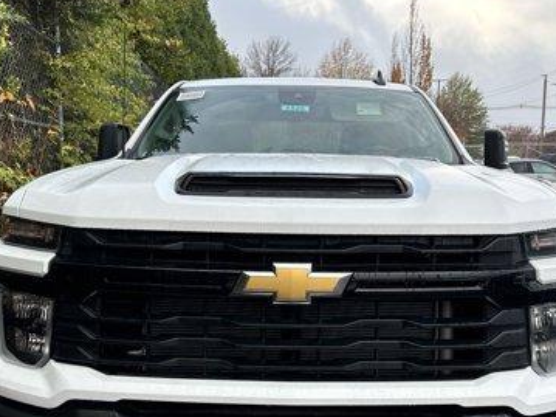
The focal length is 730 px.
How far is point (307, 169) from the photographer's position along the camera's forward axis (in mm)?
2490

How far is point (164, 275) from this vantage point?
2175 mm

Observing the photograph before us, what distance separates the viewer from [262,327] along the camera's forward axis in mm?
2160

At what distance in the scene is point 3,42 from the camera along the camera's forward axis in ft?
17.8

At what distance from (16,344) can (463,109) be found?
75.5 metres

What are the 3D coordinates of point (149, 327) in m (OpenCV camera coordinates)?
(-0.39, 0.36, 2.20)

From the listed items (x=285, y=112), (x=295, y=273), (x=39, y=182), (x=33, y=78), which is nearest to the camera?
(x=295, y=273)

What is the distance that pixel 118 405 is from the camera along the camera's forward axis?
2163 millimetres

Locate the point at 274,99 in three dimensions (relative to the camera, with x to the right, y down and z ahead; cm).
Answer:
(-2, -59, 403)

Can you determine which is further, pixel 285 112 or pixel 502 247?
pixel 285 112

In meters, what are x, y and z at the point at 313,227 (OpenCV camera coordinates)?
(0.10, 0.06, 2.12)

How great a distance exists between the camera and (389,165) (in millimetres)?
2789

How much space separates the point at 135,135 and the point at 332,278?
201cm

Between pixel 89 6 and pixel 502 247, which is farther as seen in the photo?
pixel 89 6

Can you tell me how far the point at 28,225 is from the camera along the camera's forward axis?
7.78 ft

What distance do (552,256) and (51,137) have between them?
6.14 m

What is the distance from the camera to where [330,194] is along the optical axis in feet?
7.55

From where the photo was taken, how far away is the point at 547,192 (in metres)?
2.58

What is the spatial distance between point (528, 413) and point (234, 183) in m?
1.16

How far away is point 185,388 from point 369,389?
551mm

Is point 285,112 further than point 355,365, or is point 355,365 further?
point 285,112

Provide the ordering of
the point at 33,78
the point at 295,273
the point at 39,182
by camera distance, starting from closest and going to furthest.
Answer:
the point at 295,273, the point at 39,182, the point at 33,78

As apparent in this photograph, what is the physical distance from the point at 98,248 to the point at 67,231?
120 millimetres
